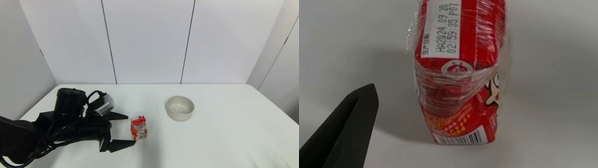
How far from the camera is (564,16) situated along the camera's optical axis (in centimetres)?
22.9

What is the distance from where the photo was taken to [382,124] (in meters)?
0.197

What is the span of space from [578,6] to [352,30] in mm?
151

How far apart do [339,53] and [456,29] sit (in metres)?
0.117

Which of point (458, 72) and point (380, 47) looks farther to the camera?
point (380, 47)

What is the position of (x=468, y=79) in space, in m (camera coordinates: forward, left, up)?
(0.128, -0.008, 0.001)

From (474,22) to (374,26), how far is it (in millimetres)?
117

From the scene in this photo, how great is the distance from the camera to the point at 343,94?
20.7cm

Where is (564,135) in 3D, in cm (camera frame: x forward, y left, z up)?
(18.9, -6.6, -2.9)

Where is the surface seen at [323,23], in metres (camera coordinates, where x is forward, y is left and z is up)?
(0.231, 0.079, 0.038)

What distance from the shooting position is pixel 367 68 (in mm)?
214

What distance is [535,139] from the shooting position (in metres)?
0.189

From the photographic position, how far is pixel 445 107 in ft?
0.470

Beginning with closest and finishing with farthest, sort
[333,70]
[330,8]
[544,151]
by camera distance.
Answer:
[544,151], [333,70], [330,8]

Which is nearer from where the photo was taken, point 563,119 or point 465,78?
point 465,78

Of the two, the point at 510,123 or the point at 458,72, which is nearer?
the point at 458,72

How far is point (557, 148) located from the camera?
18.6 centimetres

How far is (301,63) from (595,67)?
0.180m

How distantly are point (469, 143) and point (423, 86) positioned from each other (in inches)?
2.33

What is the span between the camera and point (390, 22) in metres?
0.230

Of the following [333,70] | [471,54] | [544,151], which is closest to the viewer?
[471,54]

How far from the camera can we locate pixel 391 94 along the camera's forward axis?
206mm

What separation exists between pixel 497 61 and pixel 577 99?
0.311 ft
